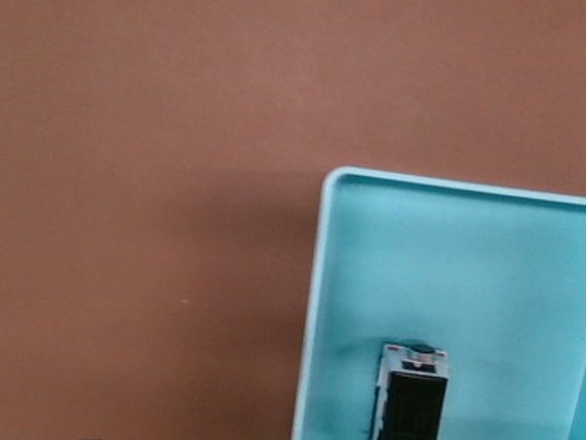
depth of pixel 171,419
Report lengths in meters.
Along the camera's viewing axis, pixel 171,419 is 0.481 meters out.
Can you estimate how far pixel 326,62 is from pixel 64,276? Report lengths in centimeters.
Taking depth into account, pixel 64,276 and pixel 326,62 are 27.6 centimeters apart.
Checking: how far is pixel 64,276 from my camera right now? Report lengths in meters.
The distance from the camera to pixel 64,276 is 0.470 meters.
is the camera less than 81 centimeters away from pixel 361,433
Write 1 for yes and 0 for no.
1
